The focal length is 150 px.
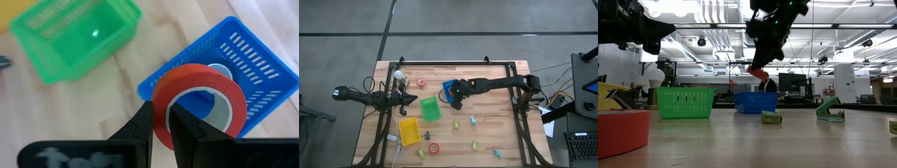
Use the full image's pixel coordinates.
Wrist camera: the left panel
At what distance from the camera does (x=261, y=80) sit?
0.198 metres

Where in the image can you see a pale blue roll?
[220, 71]

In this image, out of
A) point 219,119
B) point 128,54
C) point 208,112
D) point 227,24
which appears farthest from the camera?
point 128,54

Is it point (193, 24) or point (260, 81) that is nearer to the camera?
point (260, 81)

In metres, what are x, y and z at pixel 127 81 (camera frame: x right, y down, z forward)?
(-0.033, -0.003, 0.238)

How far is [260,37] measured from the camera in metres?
0.239

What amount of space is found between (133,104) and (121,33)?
0.342 ft

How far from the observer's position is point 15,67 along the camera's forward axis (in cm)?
25.4

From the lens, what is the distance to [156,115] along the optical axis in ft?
0.326

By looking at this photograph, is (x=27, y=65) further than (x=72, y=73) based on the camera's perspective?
Yes

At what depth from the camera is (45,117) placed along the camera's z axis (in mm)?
235

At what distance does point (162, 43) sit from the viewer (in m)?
0.247

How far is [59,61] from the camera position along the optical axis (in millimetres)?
238

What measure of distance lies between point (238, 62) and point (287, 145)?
0.207 meters

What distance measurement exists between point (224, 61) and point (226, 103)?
0.146 m

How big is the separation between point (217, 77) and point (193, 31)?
0.573 feet

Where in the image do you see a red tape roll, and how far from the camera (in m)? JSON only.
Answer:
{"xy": [201, 100], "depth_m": 0.223}

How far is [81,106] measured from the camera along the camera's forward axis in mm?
235

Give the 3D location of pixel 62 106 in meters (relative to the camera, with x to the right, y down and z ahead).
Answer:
(-0.135, 0.035, 0.236)
